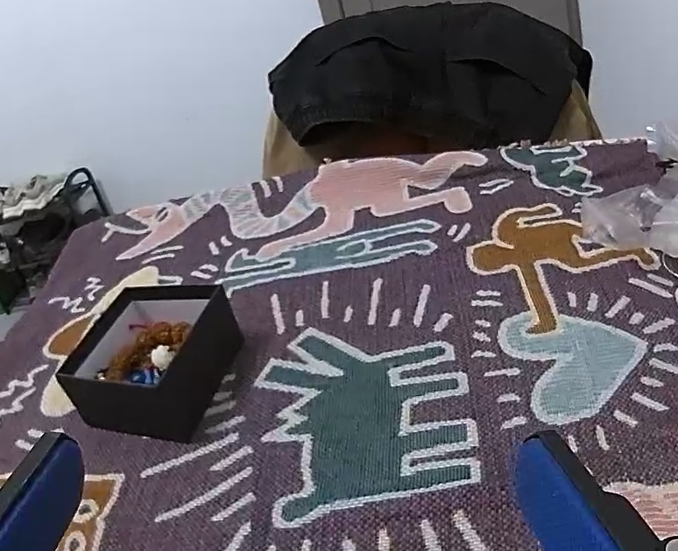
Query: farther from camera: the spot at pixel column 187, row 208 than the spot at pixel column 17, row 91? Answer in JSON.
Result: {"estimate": false}
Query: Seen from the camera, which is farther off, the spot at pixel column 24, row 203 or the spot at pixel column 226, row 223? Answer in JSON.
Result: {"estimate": "spot at pixel column 24, row 203"}
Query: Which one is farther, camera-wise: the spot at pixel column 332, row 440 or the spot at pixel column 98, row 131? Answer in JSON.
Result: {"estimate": "spot at pixel column 98, row 131"}
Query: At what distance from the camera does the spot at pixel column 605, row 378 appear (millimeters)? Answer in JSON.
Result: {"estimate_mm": 338}
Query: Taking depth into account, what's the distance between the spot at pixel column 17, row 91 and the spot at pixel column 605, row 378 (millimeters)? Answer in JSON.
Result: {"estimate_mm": 2200}
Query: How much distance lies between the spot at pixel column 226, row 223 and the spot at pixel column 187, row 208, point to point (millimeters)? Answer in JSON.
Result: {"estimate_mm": 85}
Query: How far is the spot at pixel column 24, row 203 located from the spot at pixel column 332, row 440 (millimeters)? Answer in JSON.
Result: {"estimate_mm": 1931}
